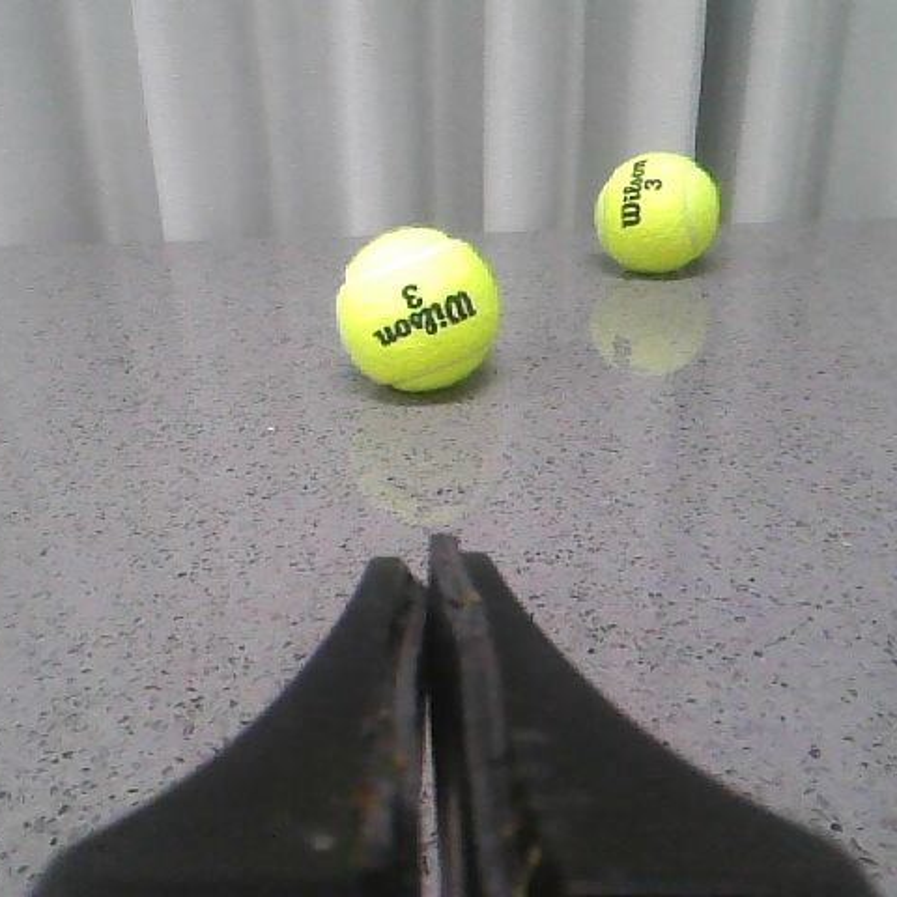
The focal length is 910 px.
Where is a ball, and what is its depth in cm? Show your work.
Location: (415, 303)
Endpoints: (418, 228), (418, 391)
Apparent size = 391 - 228 = 163 px
True size: about 6.6 cm
Depth = focal length * true size / apparent size = 910 * 6.6 / 163 = 36.8 cm
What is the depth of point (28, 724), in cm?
22.0
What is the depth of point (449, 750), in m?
0.099
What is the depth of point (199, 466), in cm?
34.0
